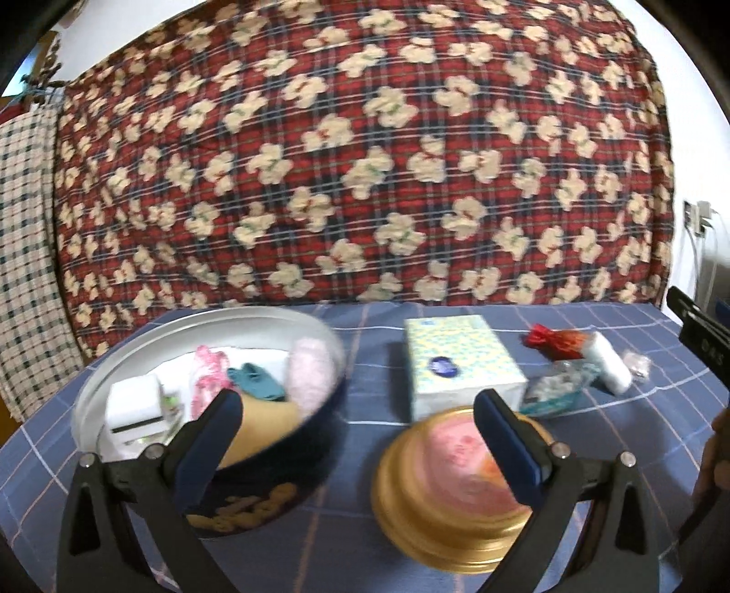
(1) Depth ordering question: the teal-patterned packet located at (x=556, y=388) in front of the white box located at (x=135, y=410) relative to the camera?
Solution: No.
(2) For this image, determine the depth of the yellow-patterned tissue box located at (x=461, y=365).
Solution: About 21.6cm.
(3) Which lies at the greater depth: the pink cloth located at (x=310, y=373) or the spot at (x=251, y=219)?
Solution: The spot at (x=251, y=219).
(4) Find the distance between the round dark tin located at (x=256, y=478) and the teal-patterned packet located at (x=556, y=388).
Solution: About 24.0cm.
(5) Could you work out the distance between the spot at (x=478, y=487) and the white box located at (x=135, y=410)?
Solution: About 24.4cm.
